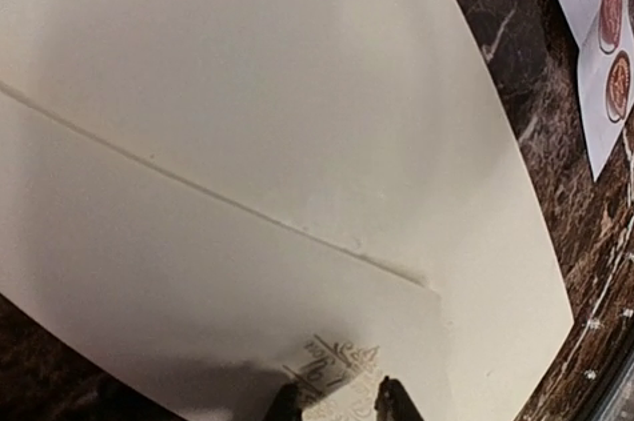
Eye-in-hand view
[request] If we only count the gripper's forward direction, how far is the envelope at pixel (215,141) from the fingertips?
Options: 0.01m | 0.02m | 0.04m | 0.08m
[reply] 0.01m
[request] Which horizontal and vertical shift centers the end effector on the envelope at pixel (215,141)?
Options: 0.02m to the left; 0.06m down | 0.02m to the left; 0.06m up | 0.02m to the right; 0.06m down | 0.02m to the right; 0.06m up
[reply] 0.02m to the left; 0.06m up
